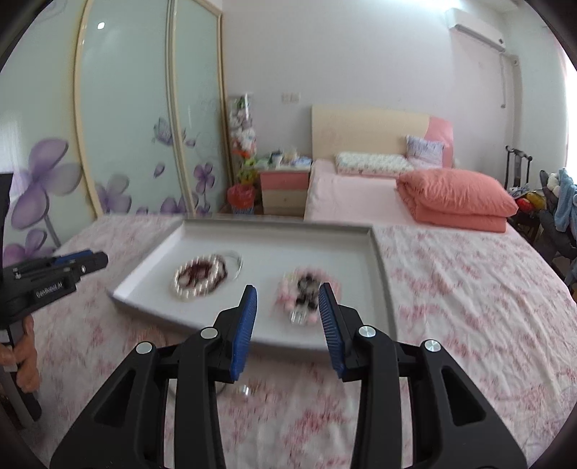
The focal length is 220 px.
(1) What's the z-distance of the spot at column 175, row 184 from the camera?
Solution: 1.43 meters
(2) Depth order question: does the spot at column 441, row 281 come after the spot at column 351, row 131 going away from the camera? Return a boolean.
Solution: False
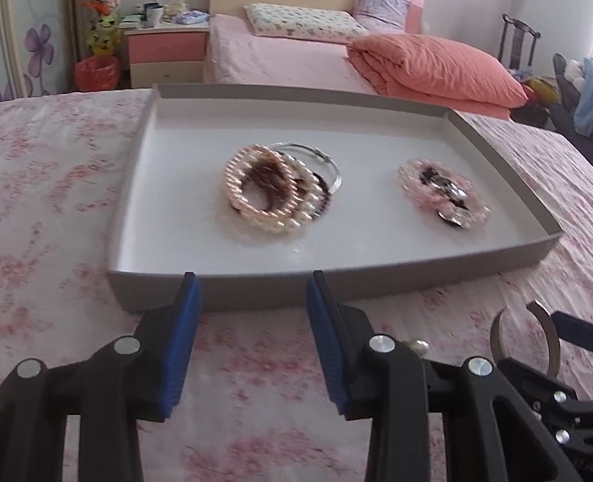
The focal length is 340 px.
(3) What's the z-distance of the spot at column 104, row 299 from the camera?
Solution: 0.16 meters
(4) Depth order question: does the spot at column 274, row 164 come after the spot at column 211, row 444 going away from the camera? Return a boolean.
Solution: True
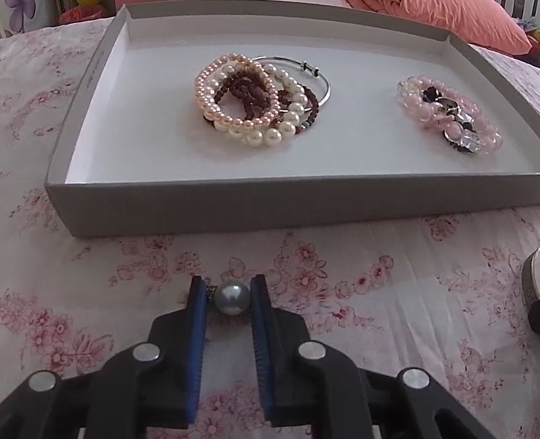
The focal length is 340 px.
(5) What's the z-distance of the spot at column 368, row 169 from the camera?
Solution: 0.18 meters
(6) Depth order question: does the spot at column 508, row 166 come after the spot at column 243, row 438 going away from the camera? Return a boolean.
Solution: True
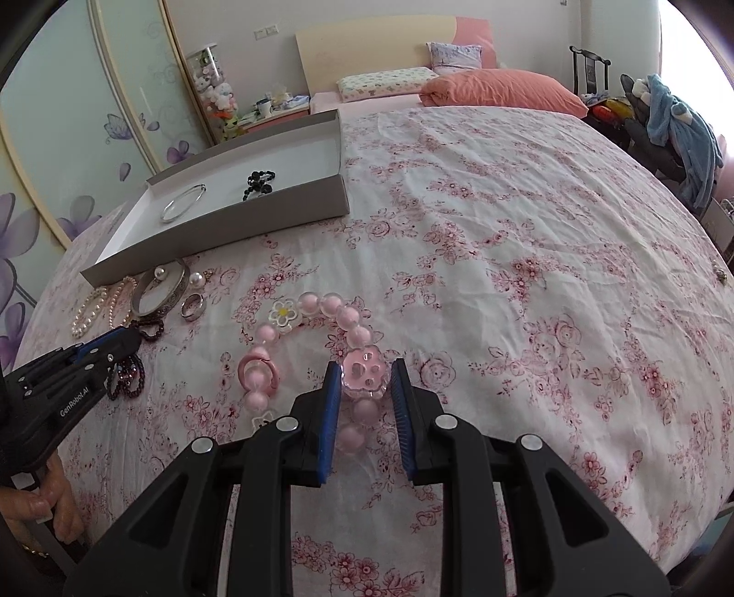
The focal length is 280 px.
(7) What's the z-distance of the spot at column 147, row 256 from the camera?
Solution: 0.20 meters
